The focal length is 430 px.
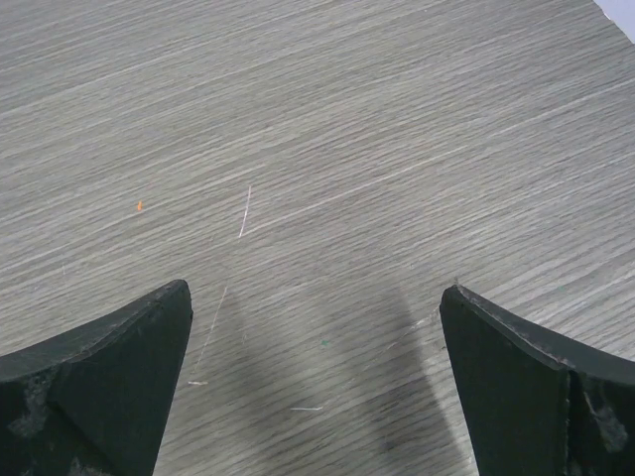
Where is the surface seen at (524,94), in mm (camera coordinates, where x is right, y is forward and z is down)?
(111, 228, -77)

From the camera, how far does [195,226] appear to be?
0.677 ft

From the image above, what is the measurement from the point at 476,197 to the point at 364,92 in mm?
84

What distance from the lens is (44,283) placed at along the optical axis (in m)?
0.199

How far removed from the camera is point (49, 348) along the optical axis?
8.8 cm

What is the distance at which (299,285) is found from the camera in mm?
192

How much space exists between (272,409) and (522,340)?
0.365 feet

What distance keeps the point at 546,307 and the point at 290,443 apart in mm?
121

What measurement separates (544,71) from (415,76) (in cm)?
7.1

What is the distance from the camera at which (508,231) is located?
7.75 inches

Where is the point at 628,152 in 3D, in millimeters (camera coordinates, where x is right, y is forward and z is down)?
(156, 211, -43)

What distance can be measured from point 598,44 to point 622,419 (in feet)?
0.832

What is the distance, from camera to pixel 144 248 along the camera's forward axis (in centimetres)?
20.3

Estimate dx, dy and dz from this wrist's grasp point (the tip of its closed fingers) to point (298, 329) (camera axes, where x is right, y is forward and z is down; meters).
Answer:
(-0.007, 0.035, 0.019)

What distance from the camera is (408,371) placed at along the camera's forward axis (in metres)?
0.175

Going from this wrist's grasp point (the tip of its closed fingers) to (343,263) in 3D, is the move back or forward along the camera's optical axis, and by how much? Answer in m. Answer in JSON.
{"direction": "forward", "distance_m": 0.046}

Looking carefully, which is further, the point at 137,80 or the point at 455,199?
the point at 137,80

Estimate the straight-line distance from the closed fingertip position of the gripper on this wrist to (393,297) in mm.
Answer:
52

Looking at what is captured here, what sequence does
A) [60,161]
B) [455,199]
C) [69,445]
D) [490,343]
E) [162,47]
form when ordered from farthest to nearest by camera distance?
1. [162,47]
2. [60,161]
3. [455,199]
4. [490,343]
5. [69,445]

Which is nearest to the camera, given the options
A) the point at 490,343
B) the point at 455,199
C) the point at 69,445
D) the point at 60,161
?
the point at 69,445

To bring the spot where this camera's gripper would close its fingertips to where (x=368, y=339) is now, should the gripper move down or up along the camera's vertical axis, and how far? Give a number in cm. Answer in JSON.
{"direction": "down", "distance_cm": 2.3}

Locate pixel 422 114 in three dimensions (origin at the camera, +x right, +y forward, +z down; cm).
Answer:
(5.5, 22.6, -6.5)

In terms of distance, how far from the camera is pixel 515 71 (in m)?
0.234

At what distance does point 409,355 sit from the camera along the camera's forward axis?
177 mm

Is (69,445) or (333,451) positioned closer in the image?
(69,445)

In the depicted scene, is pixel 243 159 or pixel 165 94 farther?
pixel 165 94

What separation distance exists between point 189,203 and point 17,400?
153mm
